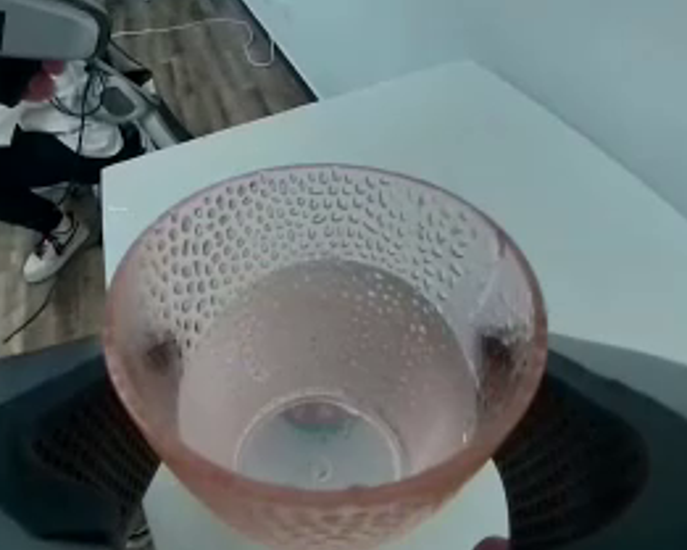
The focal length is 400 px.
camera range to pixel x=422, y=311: 9.9 centimeters
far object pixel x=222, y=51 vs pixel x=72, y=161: pixel x=222, y=51
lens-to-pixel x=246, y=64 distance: 196.3 centimeters
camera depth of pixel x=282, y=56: 197.6 centimeters
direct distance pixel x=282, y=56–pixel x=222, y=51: 41.1 centimeters
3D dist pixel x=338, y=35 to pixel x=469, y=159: 96.8 centimeters
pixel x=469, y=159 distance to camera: 46.6 centimeters
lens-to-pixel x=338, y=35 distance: 115.9 centimeters
